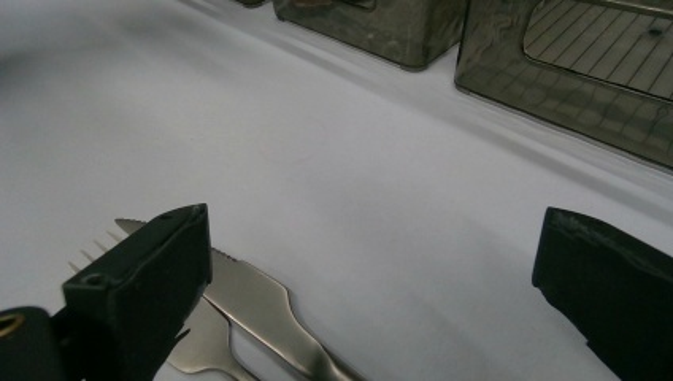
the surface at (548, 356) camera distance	0.11 metres
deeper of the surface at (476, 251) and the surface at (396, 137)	the surface at (396, 137)
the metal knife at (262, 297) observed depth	0.13 metres
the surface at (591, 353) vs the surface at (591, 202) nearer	the surface at (591, 353)
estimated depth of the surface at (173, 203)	0.17 metres
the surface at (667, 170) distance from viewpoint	0.16 metres
